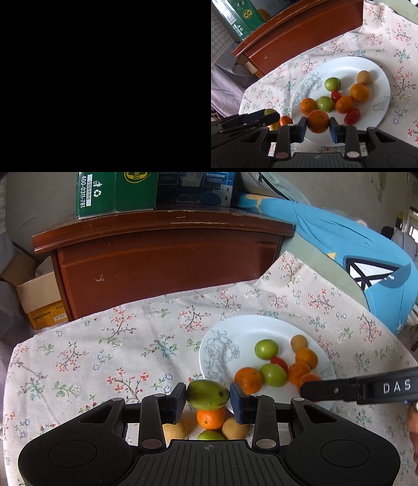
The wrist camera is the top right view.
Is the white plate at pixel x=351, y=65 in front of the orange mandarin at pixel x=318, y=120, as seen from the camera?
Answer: no
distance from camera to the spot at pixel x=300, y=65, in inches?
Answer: approximately 14.3 inches
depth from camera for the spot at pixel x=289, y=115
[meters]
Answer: approximately 0.273 meters
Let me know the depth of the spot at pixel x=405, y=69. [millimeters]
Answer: approximately 196 millimeters
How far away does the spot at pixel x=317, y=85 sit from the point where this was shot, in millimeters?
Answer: approximately 284 millimeters
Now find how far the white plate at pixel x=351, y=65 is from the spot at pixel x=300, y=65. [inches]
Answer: approximately 6.3 inches
